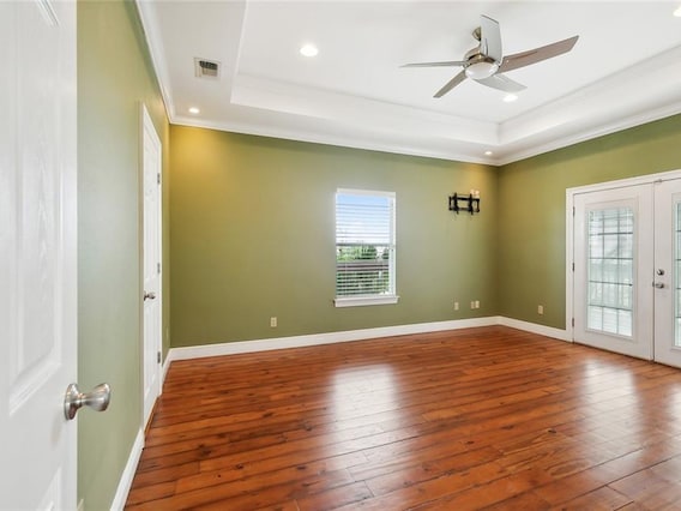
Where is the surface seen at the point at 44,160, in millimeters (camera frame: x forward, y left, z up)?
(645, 520, 168)

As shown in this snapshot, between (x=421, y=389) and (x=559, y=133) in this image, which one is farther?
(x=559, y=133)

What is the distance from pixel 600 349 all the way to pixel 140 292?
5.21 metres

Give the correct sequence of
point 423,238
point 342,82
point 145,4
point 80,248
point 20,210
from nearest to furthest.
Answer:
point 20,210, point 80,248, point 145,4, point 342,82, point 423,238

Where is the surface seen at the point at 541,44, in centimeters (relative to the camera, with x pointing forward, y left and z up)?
(318, -186, 194)

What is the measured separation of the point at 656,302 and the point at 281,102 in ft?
16.0

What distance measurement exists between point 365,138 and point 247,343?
10.3ft

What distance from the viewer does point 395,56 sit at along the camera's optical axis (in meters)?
3.43

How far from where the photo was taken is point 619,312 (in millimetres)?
4297

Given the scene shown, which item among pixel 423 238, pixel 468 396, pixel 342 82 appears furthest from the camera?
pixel 423 238

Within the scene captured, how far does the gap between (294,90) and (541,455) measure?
4082 mm

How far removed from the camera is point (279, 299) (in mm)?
4600

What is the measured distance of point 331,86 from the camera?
4.08 metres

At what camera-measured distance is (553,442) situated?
2.30m

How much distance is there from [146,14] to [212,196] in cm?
213

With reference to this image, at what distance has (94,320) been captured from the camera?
1.46 m

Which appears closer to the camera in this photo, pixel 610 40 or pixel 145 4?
pixel 145 4

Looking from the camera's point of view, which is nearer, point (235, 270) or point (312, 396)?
point (312, 396)

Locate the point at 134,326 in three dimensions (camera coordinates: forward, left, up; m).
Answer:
(2.25, 1.27, -0.44)

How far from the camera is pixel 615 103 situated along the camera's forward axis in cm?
379

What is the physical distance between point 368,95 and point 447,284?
10.2 ft

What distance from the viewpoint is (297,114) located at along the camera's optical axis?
4.09 m

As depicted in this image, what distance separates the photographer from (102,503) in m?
1.53
